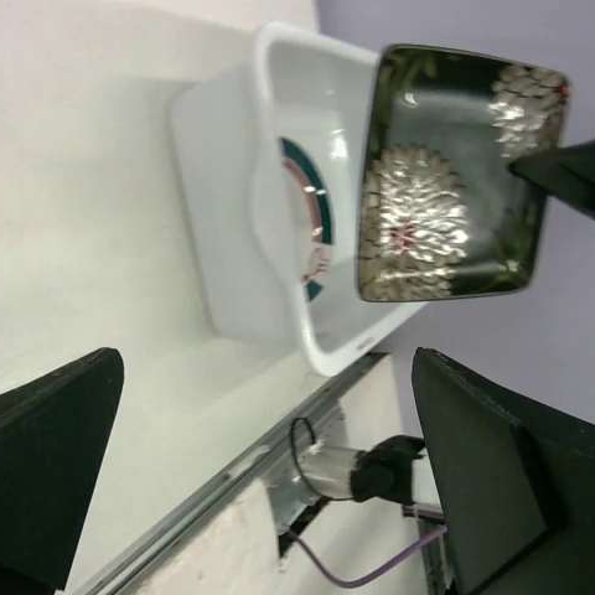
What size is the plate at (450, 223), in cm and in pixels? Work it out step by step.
True span ~ 19.0 cm
Edges: (443, 298), (476, 55)
Span in the image = sqrt((476 - 443)**2 + (298 - 55)**2) = 245 px
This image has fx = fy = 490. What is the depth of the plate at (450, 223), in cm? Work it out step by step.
Distance from the camera = focal length * true span / span in the image = 490 * 19.0 / 245 = 38.0 cm
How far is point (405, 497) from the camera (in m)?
0.549
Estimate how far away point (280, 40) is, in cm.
40.7
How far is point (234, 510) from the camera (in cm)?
54.5
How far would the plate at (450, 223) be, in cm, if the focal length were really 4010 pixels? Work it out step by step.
Distance from the camera = focal length * true span / span in the image = 4010 * 19.0 / 245 = 311.0 cm
